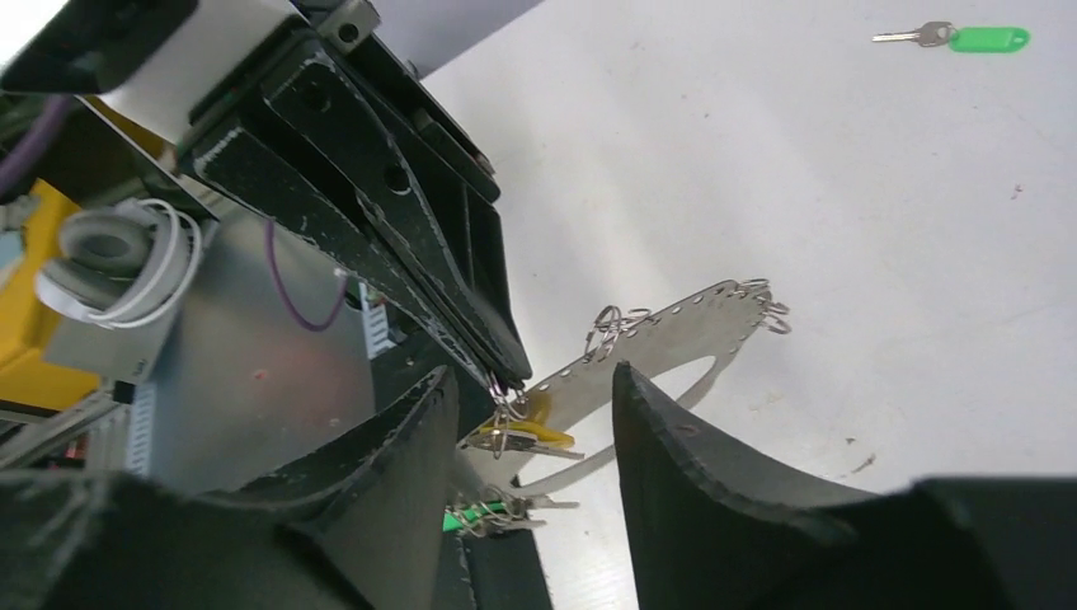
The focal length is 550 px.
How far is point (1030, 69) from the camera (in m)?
0.39
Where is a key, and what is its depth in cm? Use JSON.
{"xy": [932, 34], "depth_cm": 43.5}
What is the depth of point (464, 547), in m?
0.44
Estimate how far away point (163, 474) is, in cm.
62.6
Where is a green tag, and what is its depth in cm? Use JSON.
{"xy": [974, 38], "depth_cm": 41.8}
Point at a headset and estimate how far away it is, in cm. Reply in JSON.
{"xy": [102, 276], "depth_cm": 76.0}
